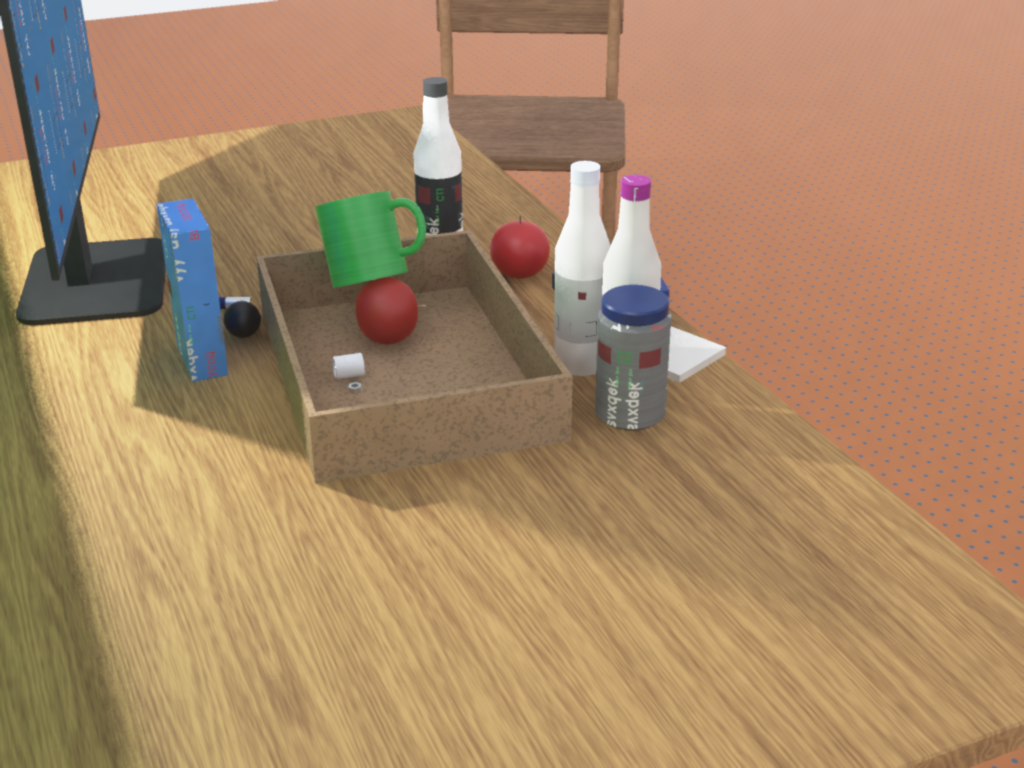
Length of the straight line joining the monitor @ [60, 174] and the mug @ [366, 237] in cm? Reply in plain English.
The mug @ [366, 237] lies at a distance from the monitor @ [60, 174] of about 34 cm.
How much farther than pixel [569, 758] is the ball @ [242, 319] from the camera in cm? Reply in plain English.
The depth offset of the ball @ [242, 319] relative to pixel [569, 758] is 55 cm.
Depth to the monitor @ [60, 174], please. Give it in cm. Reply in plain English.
The z-distance from the camera to the monitor @ [60, 174] is 145 cm.
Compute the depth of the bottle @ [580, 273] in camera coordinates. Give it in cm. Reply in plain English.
The bottle @ [580, 273] has a depth from the camera of 140 cm.
